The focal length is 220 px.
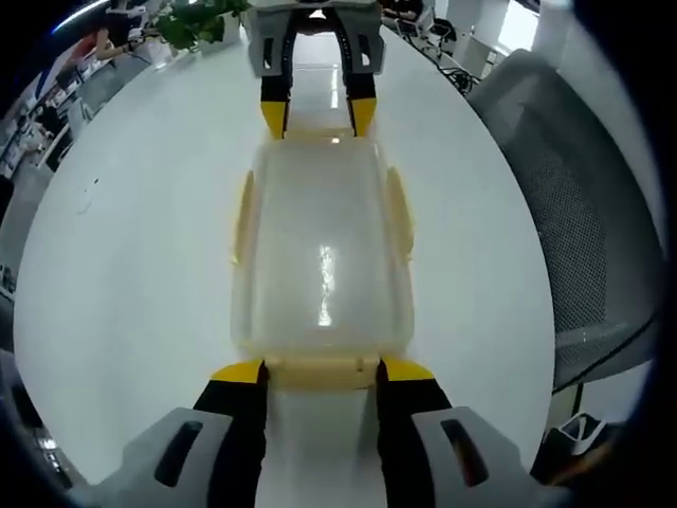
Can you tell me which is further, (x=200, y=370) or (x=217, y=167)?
(x=217, y=167)

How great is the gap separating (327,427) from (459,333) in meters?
0.10

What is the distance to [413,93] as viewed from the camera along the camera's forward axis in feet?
0.77

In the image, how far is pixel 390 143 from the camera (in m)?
0.19

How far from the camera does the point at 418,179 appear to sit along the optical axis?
170 mm

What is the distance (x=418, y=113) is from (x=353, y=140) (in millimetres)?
116

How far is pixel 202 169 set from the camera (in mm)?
173

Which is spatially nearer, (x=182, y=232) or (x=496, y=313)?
(x=496, y=313)

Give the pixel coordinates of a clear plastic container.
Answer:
(321, 254)

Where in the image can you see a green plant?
(196, 21)

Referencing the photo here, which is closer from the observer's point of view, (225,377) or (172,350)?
(225,377)

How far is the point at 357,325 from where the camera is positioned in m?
0.12

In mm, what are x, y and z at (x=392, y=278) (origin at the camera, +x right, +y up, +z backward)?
(36, -13, -130)

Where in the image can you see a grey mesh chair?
[571,211]

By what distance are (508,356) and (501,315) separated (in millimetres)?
32

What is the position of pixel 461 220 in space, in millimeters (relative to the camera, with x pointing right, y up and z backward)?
(102, 28, -156)

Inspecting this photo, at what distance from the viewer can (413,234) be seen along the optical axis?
144 millimetres

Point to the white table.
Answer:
(138,265)

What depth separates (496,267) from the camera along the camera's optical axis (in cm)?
14.2

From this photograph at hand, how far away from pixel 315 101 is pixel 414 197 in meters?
0.17

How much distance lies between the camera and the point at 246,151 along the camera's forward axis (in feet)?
0.59
